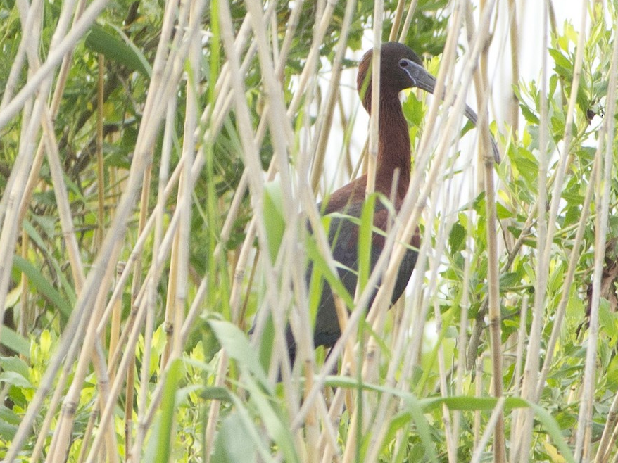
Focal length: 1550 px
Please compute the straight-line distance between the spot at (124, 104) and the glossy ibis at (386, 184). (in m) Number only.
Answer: 0.30
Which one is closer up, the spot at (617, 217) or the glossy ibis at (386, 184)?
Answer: spot at (617, 217)
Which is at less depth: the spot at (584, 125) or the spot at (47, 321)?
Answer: spot at (584, 125)
